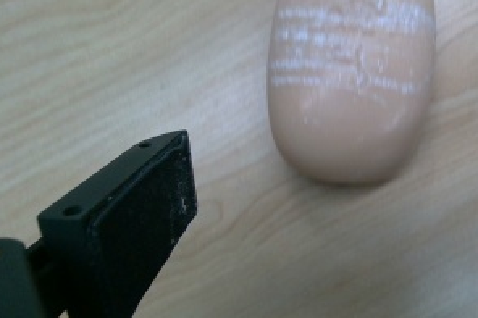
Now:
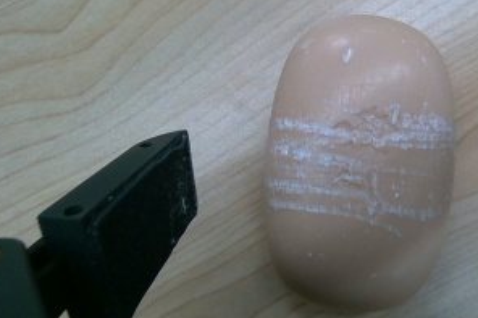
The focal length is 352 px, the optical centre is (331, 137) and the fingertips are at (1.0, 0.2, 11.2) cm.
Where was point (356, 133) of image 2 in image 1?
[346, 17]
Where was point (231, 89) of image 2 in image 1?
[241, 0]
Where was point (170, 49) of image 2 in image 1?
out of view
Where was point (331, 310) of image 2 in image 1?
[328, 194]
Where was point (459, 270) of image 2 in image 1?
[444, 160]
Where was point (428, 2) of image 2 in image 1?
out of view
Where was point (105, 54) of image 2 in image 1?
out of view
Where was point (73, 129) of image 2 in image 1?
[102, 37]
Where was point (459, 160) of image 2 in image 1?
[441, 64]
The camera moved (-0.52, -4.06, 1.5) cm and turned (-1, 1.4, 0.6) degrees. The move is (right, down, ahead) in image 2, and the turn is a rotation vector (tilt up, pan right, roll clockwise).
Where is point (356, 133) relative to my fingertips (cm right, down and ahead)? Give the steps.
In image 1: (346, 17)
Lens distortion: small
Corrected for the turn = (346, 17) rotated by (1, -1.4, -0.6) degrees = (336, 10)
Shift in y = 10 − 133 = -123 px
Pixels from centre = 10 − 137 = -127 px
Depth = (focal length × move down − pixels from centre × move ahead) ÷ shift = (352 × (-4.06) − (-127) × 1.5) ÷ (-123) = (-1429.12 − (-190.5)) ÷ (-123) = -1238.62 ÷ (-123) = 10.1 cm
Right of the camera = (x − centre x) × depth ÷ focal length = (356 − 331) × 10.1 ÷ 352 = 0.7 cm
Down from the camera = (y − centre y) × depth ÷ focal length = (133 − 137) × 10.1 ÷ 352 = -0.1 cm
Offset = (right, down, depth) − fingertips = (0.7, -0.1, 10.1) − (1.0, 0.2, 11.2) = (-0.3, -0.3, -1.1) cm
Between the fingers? yes
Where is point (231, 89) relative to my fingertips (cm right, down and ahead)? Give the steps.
In image 1: (241, 0)
Lens distortion: small
Corrected for the turn = (241, 0) rotated by (1, -1.4, -0.6) degrees = (230, -7)
Shift in y = -7 − 89 = -96 px
Pixels from centre = -7 − 137 = -144 px
Depth = (focal length × move down − pixels from centre × move ahead) ÷ shift = (352 × (-4.06) − (-144) × 1.5) ÷ (-96) = (-1429.12 − (-216)) ÷ (-96) = -1213.12 ÷ (-96) = 12.6 cm
Right of the camera = (x − centre x) × depth ÷ focal length = (231 − 331) × 12.6 ÷ 352 = -3.6 cm
Down from the camera = (y − centre y) × depth ÷ focal length = (89 − 137) × 12.6 ÷ 352 = -1.7 cm
Offset = (right, down, depth) − fingertips = (-3.6, -1.7, 12.6) − (1.0, 0.2, 11.2) = (-4.6, -1.9, 1.4) cm
Between the fingers? no
